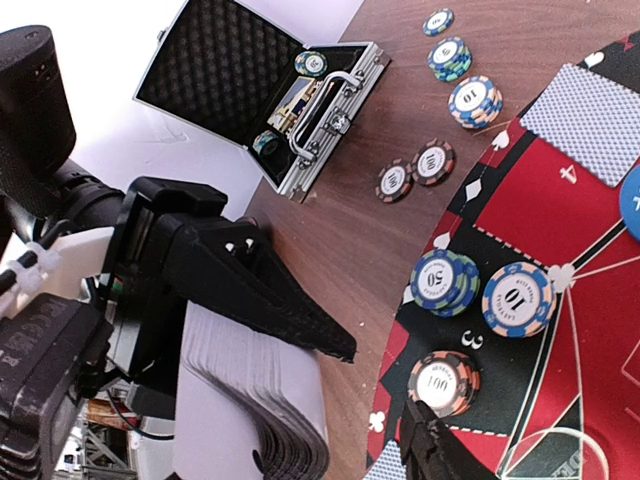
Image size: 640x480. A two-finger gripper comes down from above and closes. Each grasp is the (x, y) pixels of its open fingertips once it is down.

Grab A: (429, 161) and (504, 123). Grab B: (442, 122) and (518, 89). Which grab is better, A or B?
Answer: B

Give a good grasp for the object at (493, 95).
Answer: [[448, 129], [507, 81]]

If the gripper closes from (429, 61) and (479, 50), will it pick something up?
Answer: Yes

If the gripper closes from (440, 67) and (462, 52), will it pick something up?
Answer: No

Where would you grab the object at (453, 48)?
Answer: [[427, 80], [475, 40]]

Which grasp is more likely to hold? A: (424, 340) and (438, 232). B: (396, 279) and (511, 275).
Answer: A

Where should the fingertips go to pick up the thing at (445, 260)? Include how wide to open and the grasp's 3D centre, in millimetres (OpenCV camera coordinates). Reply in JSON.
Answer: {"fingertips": [[426, 327], [467, 237]], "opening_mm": 64, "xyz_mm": [79, 29, 207]}

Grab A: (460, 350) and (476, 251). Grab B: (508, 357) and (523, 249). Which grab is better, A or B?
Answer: B

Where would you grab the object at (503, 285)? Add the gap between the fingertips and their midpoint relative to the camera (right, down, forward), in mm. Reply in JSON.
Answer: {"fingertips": [[493, 351], [548, 253]], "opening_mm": 62, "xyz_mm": [108, 36, 162]}

